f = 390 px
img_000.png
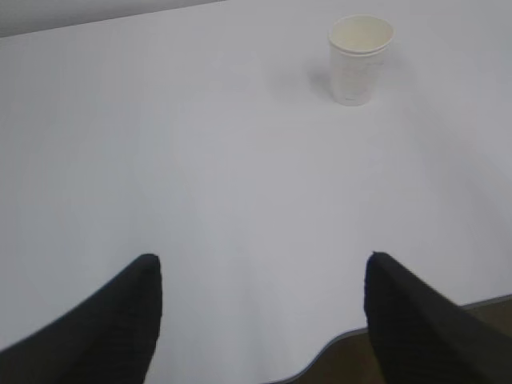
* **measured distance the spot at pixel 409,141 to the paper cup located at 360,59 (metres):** 0.11
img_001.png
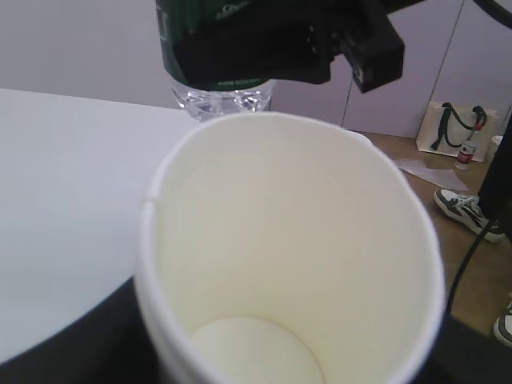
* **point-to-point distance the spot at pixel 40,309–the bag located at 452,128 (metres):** 2.09
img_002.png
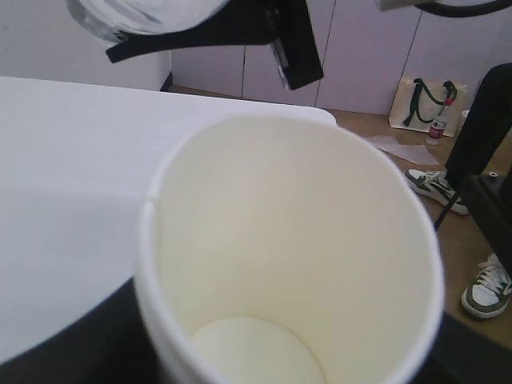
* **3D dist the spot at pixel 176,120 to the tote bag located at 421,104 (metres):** 1.85
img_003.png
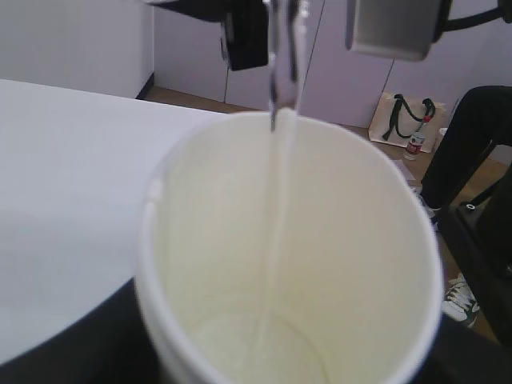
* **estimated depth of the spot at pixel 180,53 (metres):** 1.95
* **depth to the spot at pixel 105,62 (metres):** 1.35
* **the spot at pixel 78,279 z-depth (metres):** 0.26
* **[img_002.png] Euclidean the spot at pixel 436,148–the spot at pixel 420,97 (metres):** 0.27
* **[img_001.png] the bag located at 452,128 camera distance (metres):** 1.99
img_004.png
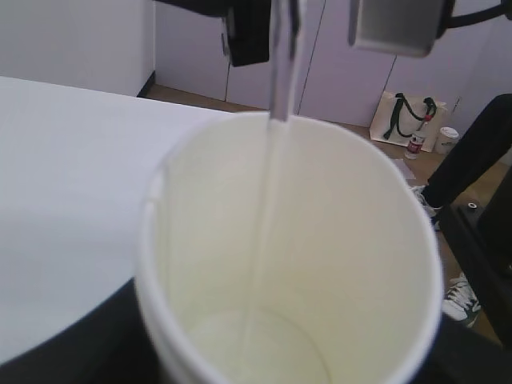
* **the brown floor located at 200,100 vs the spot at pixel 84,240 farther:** brown floor located at 200,100
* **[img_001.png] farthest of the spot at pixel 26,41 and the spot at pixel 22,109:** spot at pixel 26,41
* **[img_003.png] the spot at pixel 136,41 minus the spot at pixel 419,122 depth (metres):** -0.40
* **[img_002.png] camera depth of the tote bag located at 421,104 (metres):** 2.01
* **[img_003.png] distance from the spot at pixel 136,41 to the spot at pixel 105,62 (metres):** 0.34
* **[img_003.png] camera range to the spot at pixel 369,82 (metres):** 2.00
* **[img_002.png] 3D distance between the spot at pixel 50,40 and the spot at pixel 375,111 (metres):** 1.65
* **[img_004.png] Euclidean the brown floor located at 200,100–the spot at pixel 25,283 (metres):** 1.86
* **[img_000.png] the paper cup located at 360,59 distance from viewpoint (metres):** 0.44
